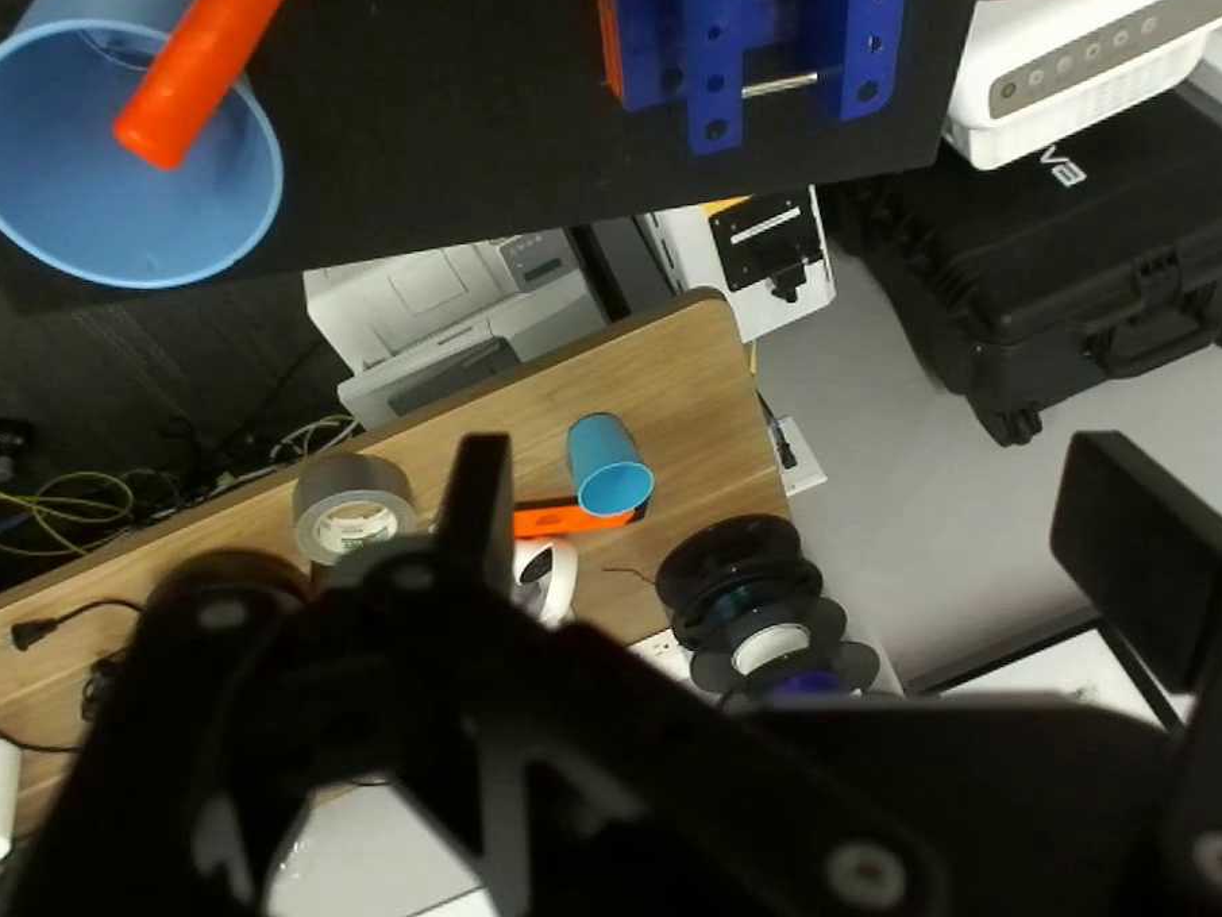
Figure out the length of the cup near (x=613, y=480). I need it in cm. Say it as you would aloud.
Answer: eleven centimetres
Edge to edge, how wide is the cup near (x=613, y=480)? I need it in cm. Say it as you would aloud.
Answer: seven centimetres
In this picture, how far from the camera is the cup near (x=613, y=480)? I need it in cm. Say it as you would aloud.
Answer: one hundred three centimetres
